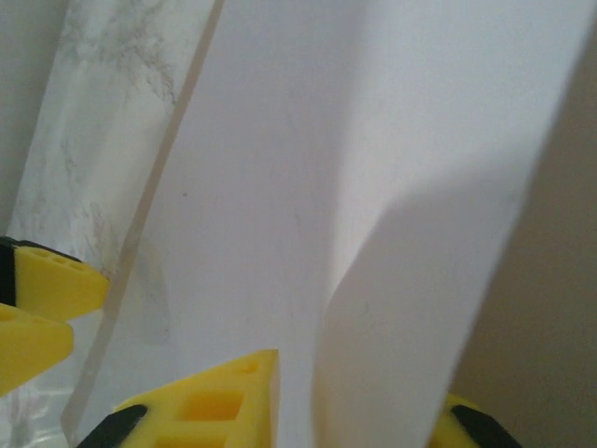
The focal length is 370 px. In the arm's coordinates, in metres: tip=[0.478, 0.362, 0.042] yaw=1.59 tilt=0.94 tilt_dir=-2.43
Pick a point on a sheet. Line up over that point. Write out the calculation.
Sheet: pixel (410, 309)
Where the gripper would land: (350, 361)
Gap right in the picture ≈ 0.020 m
Gap up in the picture ≈ 0.015 m
Picture right, in the arm's axes = (cos(yaw), sin(yaw)) = (cos(1.59), sin(1.59)) = (-0.019, 1.000)
Picture up, in the arm's axes = (-sin(yaw), cos(yaw)) = (-1.000, -0.019)
Move = gap right × picture right + gap up × picture up = 0.020 × (-0.019, 1.000) + 0.015 × (-1.000, -0.019) = (-0.015, 0.020) m
Goal = tip + move = (0.478, 0.362) + (-0.015, 0.020) = (0.463, 0.382) m
Length of the move = √((-0.015)² + 0.020²) = 0.025 m
Lined up to begin with (within 0.02 m)? 0.025 ≥ 0.02, so no
